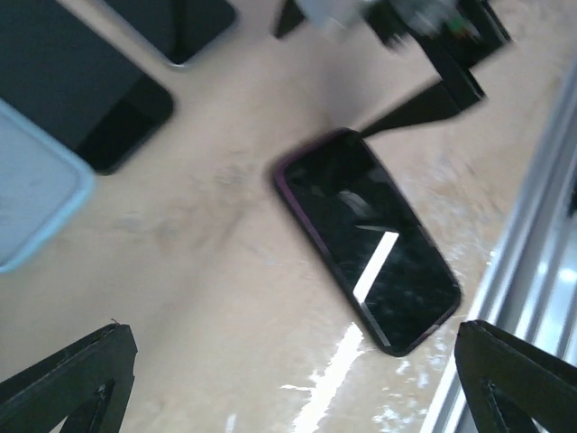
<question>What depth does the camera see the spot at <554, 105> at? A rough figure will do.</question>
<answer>33 cm</answer>
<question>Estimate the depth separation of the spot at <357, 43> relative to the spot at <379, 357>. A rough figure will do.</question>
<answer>6 cm</answer>
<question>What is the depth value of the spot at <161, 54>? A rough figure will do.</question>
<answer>23 cm</answer>
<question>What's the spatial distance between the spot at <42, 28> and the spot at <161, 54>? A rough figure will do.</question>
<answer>7 cm</answer>
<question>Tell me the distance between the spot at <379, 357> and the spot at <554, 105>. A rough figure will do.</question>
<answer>30 cm</answer>
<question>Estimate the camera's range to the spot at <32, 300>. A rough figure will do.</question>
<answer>19 cm</answer>
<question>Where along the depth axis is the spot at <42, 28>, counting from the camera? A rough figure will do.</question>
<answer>21 cm</answer>
